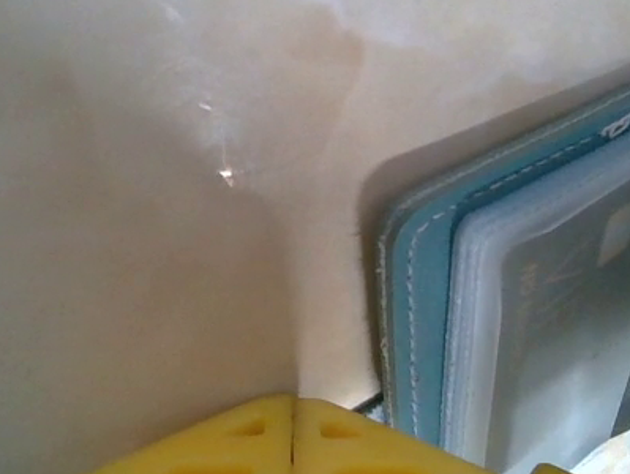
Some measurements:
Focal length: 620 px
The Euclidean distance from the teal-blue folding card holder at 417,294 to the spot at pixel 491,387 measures three centimetres.
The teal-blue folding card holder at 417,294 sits nine centimetres from the camera.
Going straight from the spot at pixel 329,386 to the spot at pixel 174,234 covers four centimetres.
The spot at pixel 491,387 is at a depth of eleven centimetres.
